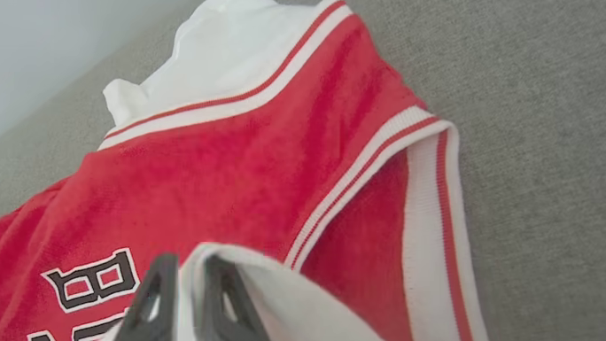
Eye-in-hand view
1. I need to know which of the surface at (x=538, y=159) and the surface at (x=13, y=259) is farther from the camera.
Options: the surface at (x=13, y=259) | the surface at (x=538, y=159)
the surface at (x=13, y=259)
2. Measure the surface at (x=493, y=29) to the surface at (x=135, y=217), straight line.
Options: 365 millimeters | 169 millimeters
169 millimeters
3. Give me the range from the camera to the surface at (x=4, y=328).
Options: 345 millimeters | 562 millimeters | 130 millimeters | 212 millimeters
212 millimeters
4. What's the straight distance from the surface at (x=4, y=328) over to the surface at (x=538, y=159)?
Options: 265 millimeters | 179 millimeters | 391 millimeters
265 millimeters
